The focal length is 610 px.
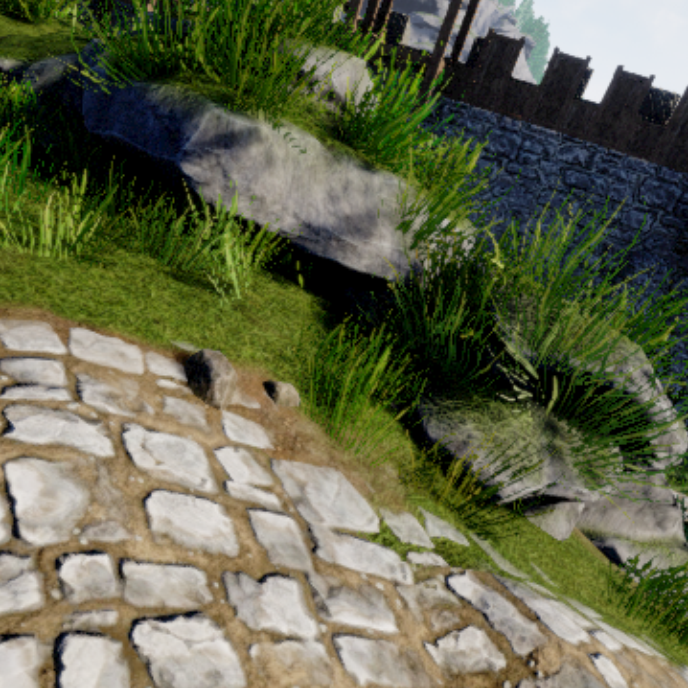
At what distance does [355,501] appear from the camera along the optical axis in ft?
9.35

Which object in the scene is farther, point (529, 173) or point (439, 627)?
point (529, 173)

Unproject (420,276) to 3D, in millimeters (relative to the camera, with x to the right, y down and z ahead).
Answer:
(553, -504, 4715)

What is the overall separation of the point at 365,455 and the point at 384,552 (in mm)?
764

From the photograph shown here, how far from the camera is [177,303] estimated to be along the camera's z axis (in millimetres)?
3410

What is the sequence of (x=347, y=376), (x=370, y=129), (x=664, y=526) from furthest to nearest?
(x=664, y=526) → (x=370, y=129) → (x=347, y=376)

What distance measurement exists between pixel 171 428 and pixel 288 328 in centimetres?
162

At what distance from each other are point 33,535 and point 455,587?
1.68 m

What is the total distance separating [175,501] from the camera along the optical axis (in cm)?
206

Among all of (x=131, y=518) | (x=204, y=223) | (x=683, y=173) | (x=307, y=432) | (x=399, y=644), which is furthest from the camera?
(x=683, y=173)

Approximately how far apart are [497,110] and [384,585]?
2050 cm

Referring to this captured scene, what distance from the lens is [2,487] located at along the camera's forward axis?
1.69 metres

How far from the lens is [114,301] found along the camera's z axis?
121 inches

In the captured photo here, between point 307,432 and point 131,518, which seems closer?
point 131,518

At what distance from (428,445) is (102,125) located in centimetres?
326

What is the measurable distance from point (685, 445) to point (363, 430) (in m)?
2.76

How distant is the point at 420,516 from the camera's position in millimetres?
3102

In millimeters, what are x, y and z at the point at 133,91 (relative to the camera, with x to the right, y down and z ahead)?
(-1478, -1754, 4165)

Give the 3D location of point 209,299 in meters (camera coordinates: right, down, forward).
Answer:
(-0.82, -0.26, 3.64)

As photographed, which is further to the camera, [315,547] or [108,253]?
[108,253]

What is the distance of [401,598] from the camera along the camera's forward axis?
94.4 inches

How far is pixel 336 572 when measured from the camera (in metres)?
2.28

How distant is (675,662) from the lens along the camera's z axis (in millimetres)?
3192
